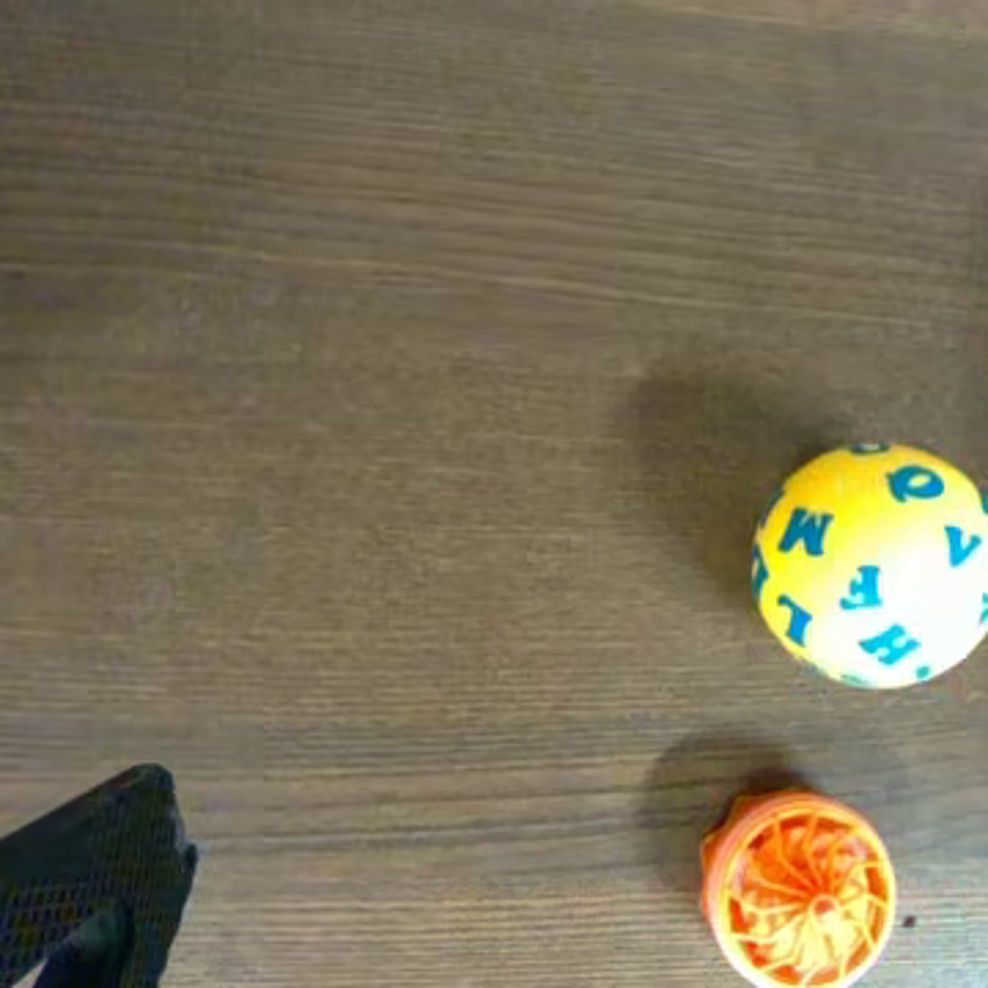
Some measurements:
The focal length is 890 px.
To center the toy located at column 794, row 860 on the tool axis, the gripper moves 1.9 inches to the right and 4.8 inches down.
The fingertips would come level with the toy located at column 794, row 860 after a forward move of 4.0 inches.
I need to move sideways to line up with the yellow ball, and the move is 2.5 inches to the right.
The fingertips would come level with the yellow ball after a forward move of 4.7 inches.
